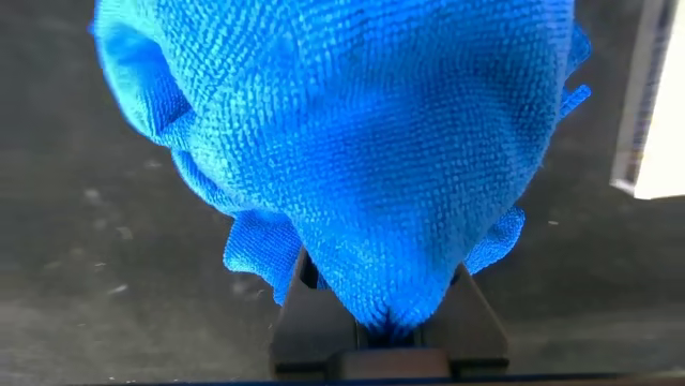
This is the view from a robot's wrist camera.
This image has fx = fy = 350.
Is it the case that the cloth located at (353, 139) lies farther from the camera than point (589, 316)?
No.
Check which of point (406, 122) and point (622, 355) is farther from the camera.
Point (622, 355).
Let me check the distance from point (165, 326) to point (99, 327).
1.7in.
Estimate depth: point (669, 205).
7.0in.
How far away from the viewer does point (165, 326) sit?
8.4in.
